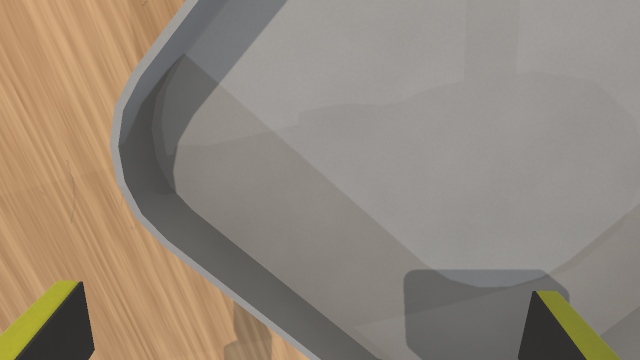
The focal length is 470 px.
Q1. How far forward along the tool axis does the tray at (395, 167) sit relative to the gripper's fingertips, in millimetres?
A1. 72mm forward.

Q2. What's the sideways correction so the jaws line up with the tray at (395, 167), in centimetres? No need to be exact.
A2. Just about 3cm to the right.

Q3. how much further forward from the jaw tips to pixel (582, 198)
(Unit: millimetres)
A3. 68mm along the approach axis.

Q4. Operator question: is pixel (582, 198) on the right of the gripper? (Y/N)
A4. Y

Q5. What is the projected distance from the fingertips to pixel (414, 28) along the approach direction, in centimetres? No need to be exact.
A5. Pixel (414, 28): 7cm.

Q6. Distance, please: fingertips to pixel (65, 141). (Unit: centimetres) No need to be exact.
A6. About 12cm from pixel (65, 141).

